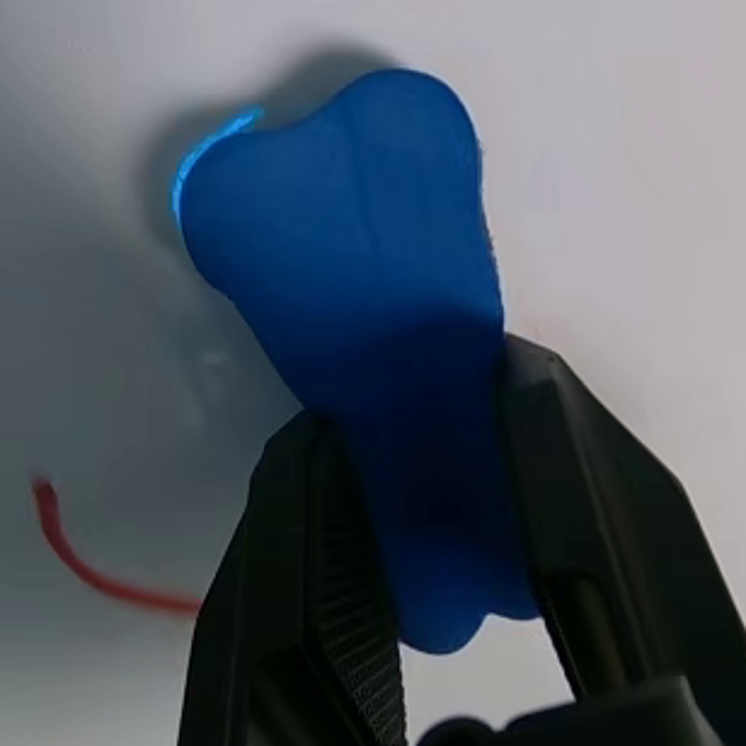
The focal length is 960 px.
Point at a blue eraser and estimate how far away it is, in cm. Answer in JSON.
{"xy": [337, 224], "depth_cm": 12.6}
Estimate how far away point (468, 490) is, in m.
0.133
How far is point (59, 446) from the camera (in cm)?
16.4
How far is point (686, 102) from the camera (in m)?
0.149
